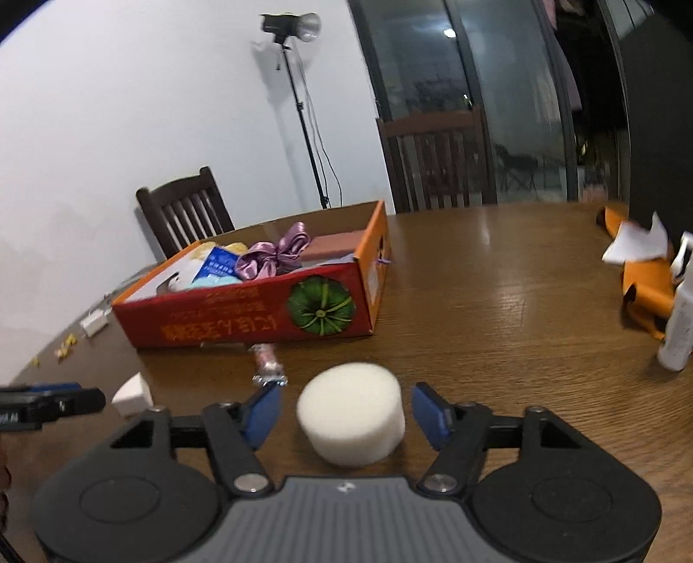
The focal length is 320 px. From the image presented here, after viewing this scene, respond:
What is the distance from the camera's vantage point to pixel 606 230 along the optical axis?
13.76 inches

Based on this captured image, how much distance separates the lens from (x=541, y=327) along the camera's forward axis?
227mm

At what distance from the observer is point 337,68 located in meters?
1.46

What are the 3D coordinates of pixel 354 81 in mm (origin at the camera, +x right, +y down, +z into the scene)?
(44, -1330, 1500)

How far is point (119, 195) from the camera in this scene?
746 mm

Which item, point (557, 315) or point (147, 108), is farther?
point (147, 108)

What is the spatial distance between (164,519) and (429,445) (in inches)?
6.19

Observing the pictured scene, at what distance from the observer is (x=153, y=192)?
811 mm

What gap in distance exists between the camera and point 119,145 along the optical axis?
711mm

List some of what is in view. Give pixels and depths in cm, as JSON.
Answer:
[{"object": "small wrapped candy", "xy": [267, 364], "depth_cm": 24.8}, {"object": "purple ribbon bow", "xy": [275, 256], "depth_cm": 43.6}, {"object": "red cardboard box", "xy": [260, 312], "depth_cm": 28.0}, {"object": "round white sponge", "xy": [353, 418], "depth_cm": 16.0}]

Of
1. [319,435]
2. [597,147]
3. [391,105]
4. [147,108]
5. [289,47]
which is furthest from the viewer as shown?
[597,147]

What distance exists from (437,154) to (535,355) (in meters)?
1.12

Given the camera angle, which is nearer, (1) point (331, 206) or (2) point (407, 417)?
(2) point (407, 417)

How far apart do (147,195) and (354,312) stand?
2.843 ft

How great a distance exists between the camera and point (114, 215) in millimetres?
735

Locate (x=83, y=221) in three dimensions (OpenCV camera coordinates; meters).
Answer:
(-0.718, -0.247, 0.630)

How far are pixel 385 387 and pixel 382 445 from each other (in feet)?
0.11

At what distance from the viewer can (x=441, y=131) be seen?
3.317 feet
